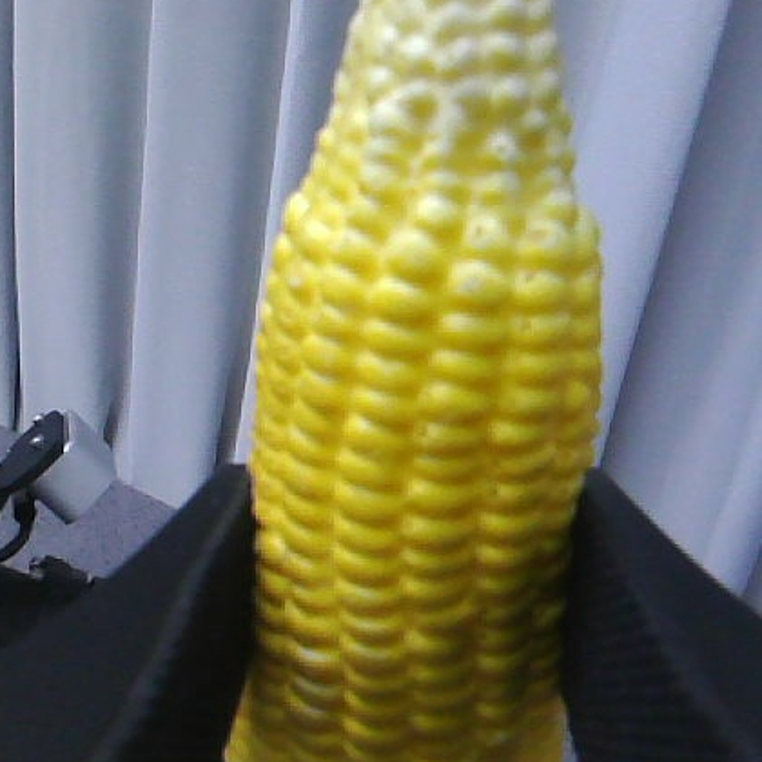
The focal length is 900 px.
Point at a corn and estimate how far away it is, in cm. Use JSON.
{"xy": [427, 343], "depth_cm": 9.2}
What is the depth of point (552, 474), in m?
0.099
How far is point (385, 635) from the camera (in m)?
0.077
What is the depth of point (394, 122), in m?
0.092
